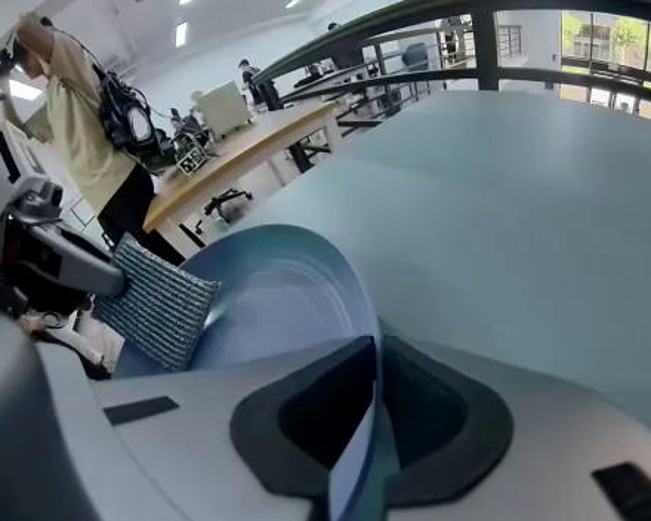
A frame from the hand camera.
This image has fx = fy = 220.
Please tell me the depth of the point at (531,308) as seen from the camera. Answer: Approximately 100 millimetres.
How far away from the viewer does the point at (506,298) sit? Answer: Approximately 112 millimetres.
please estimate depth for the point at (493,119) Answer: Approximately 243 millimetres.
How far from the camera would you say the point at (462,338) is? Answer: Approximately 115 millimetres.
